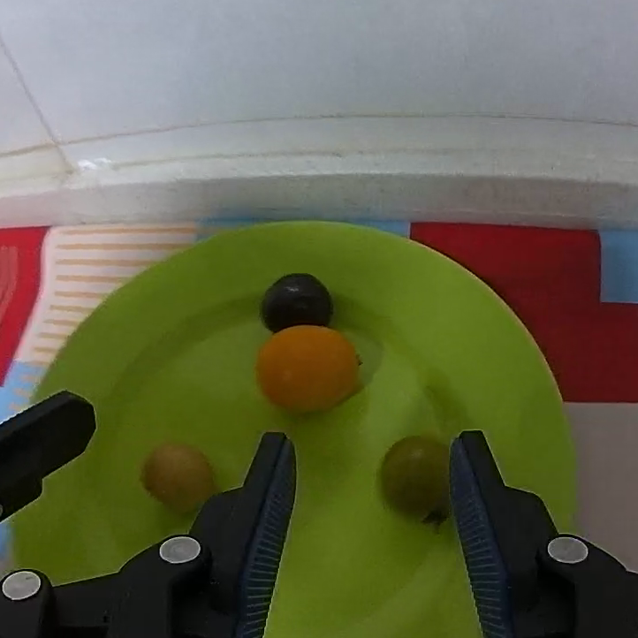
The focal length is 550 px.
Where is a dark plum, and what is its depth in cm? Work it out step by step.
Location: (296, 300)
Endpoints: (260, 306), (331, 296)
Size in pixels = √((331 − 260)² + (306 − 296)²) = 72 px
Physical size ≈ 2.9 cm
Depth = focal length × physical size ÷ size in pixels = 550 × 2.9 ÷ 72 = 22.2 cm
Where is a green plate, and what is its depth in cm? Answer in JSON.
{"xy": [117, 366], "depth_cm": 21.7}
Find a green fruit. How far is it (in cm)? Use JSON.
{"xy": [415, 474], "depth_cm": 16.7}
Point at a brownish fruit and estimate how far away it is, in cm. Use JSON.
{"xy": [177, 474], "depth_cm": 18.0}
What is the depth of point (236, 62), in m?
0.205
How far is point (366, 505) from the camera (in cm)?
18.2
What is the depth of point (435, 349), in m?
0.205
